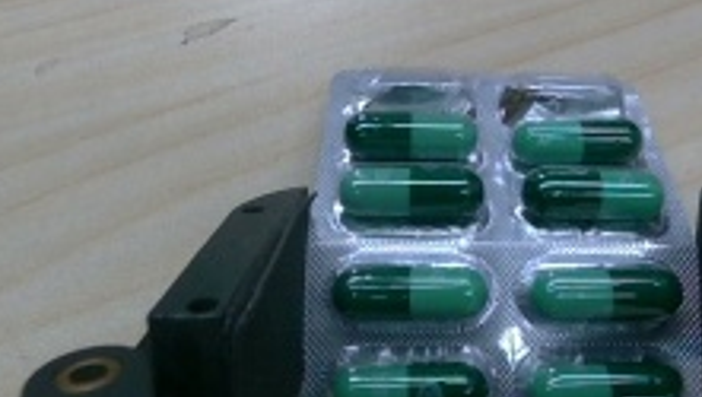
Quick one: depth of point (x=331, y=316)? 0.092 metres
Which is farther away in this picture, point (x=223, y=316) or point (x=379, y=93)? Point (x=379, y=93)
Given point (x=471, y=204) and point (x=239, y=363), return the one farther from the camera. Point (x=471, y=204)
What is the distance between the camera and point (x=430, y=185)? 0.096 metres
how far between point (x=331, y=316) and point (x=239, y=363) 0.023 metres
